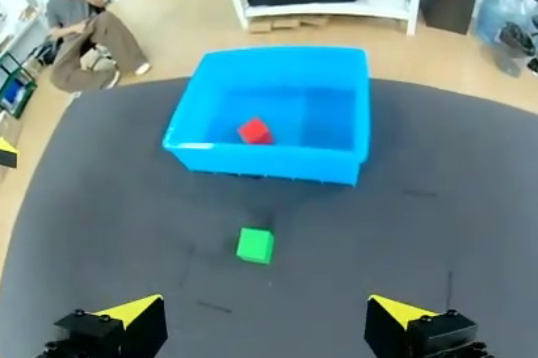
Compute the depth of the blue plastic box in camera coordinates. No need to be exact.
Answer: About 15in.
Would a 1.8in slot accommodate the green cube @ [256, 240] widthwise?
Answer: yes
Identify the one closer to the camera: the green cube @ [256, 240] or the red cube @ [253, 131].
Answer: The green cube is the nearer one.
